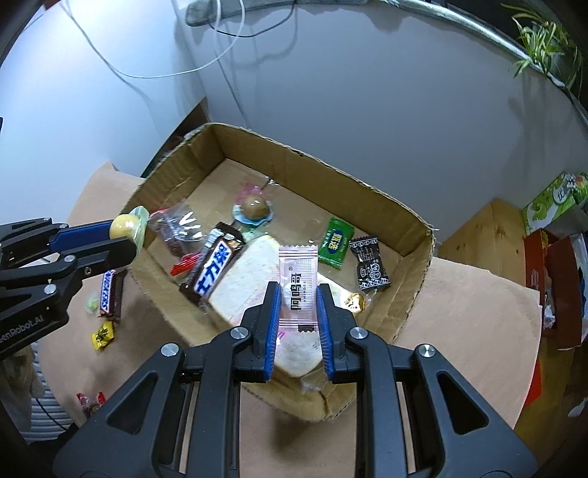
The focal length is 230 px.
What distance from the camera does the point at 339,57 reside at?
374 mm

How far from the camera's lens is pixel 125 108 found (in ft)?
1.110

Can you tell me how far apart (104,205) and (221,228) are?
0.249 m

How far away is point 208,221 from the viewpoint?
23.3cm

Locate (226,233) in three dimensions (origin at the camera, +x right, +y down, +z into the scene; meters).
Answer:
(-0.066, 0.001, 0.210)

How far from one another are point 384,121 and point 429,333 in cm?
49.2

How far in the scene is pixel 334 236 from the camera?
8.27 inches

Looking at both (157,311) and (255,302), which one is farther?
(157,311)

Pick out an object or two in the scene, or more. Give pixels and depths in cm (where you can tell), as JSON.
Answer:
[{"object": "red candy", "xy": [89, 404]}, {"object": "pink-white sachet", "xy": [298, 287], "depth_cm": 12.2}, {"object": "open cardboard box", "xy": [412, 217], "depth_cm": 16.2}, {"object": "yellow candy", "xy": [103, 335]}, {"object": "black candy", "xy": [369, 270], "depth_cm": 19.1}, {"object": "brown jelly cup", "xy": [254, 207], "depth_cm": 21.8}]

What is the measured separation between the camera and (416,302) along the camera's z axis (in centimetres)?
19.2

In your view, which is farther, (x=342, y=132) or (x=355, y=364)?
(x=342, y=132)

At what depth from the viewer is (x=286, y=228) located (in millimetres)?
226

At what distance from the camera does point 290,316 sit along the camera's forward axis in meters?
0.119

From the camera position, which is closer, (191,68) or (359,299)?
(359,299)

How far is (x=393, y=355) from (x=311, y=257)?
70mm

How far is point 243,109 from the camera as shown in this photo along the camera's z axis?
0.600 meters

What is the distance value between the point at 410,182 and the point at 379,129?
8.59 inches

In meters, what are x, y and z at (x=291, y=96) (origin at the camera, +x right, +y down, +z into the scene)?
(-0.011, -0.352, 0.515)
